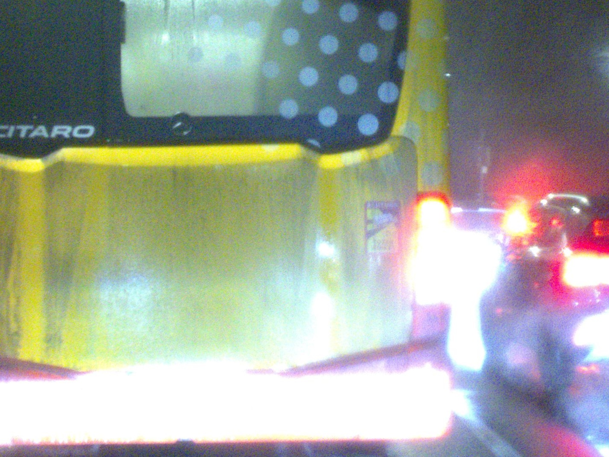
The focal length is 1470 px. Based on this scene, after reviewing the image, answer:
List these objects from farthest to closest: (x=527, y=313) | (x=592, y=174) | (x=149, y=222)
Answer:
(x=592, y=174) > (x=527, y=313) > (x=149, y=222)

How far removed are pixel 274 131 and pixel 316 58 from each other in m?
0.37

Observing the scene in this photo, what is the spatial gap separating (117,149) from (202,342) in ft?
3.05

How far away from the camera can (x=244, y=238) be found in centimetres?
653

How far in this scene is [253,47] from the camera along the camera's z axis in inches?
256

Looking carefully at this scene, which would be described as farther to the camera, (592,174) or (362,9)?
(592,174)

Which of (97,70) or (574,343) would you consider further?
(574,343)

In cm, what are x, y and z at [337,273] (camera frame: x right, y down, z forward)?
(15, 20, 658)

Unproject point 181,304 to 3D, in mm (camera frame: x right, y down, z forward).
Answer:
(-547, 336, 6499)

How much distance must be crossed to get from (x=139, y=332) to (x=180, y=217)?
537 mm

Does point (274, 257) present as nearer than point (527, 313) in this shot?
Yes

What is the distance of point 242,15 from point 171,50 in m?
0.35

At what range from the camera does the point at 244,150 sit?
259 inches

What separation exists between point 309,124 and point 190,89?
55 cm

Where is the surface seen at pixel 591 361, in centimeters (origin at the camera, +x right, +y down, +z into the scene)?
(215, 99, 1105)

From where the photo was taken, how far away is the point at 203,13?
6.50 m

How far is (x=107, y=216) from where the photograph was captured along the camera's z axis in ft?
21.3

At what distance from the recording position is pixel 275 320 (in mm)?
6528

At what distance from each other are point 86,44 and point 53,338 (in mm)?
1308

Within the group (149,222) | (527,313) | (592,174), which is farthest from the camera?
(592,174)

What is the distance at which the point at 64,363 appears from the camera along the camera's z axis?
651cm

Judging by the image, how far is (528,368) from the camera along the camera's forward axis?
11.1 meters

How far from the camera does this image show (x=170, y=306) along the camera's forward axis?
6504mm
